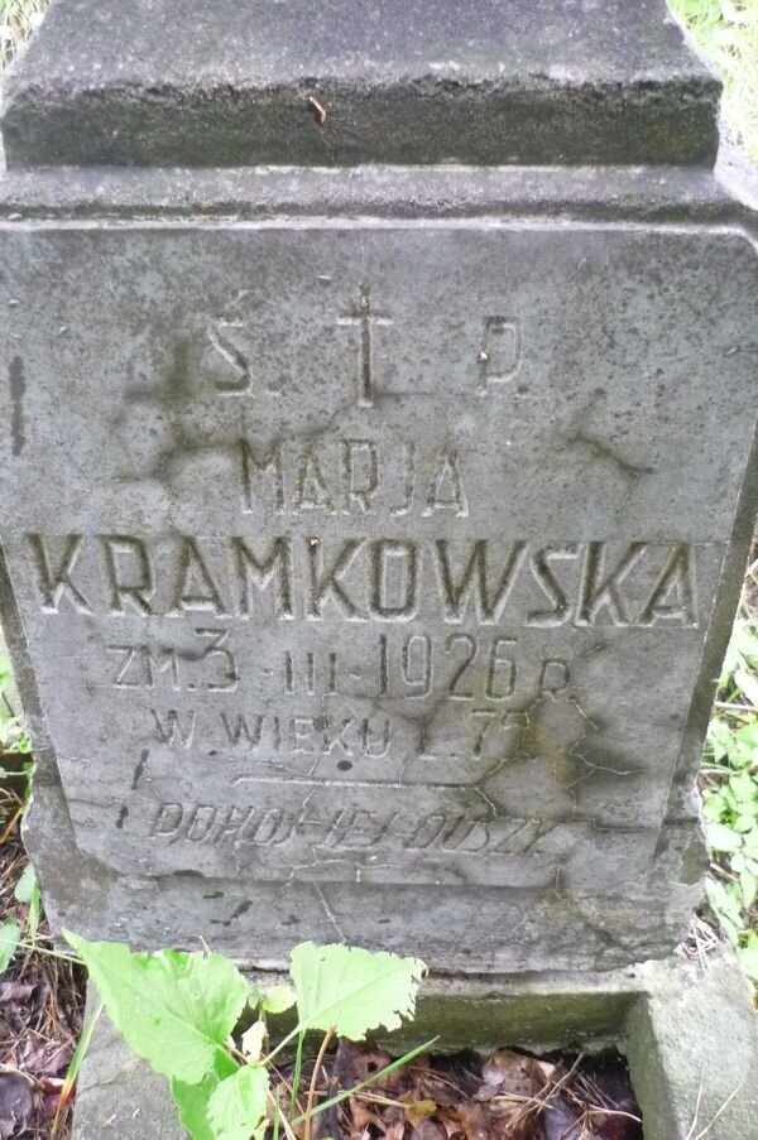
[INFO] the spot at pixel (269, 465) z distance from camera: 74.4 centimeters
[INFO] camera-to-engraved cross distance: 70.6 centimeters
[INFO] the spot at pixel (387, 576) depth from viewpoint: 78.4 centimeters
